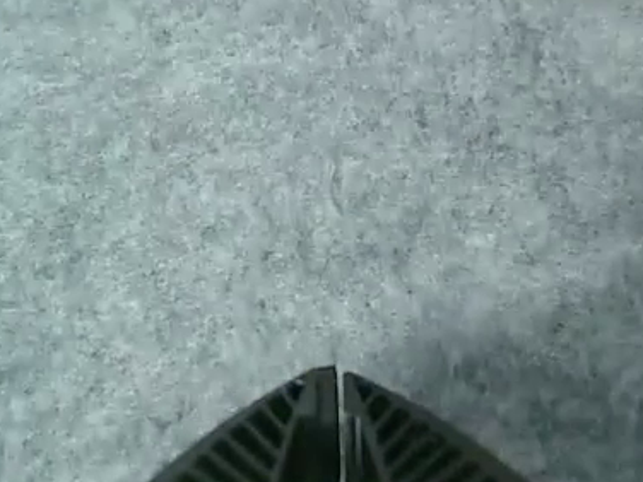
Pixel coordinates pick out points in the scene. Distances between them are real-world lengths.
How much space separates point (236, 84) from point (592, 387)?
0.417ft

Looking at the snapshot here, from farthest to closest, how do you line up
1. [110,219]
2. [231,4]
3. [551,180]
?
[231,4] > [110,219] > [551,180]

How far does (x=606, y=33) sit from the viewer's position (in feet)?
0.662

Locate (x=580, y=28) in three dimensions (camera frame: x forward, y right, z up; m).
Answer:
(0.205, 0.070, 0.057)

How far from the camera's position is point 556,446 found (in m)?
0.160

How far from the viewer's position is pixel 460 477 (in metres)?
0.101

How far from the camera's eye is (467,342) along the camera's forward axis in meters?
0.174

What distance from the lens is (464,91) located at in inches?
8.03

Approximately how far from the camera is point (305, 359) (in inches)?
7.17

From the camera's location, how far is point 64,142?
227mm

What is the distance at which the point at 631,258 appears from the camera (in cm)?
17.3

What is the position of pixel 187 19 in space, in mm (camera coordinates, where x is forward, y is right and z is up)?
(238, -40, 66)

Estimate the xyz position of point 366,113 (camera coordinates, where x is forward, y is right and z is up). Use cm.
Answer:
(20.8, 1.2, 3.4)

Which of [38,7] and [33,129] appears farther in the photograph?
[38,7]

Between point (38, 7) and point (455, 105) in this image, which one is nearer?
point (455, 105)

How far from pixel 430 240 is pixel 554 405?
0.050m

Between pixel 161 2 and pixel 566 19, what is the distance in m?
0.122

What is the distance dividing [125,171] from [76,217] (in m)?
0.018

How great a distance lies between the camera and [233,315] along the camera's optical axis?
19.1 cm

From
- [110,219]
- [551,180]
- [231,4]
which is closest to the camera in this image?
[551,180]

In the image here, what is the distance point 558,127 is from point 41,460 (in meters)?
0.149

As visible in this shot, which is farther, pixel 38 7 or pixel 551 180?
pixel 38 7

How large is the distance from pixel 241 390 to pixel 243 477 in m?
0.079
